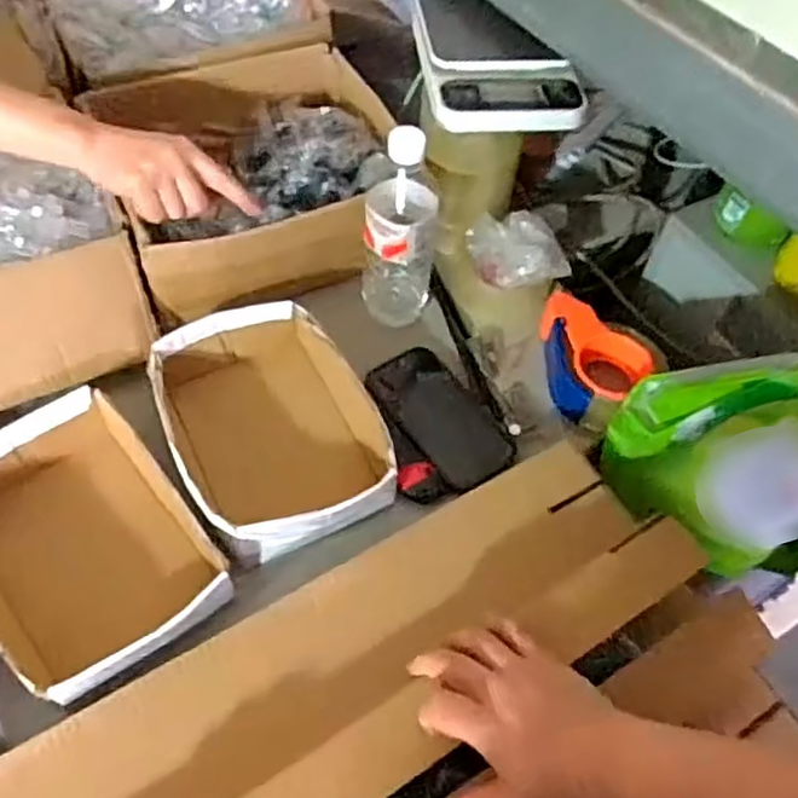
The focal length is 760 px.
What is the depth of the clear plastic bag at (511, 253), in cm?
83.9
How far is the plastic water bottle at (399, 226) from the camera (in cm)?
76.3
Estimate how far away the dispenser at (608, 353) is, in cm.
79.3
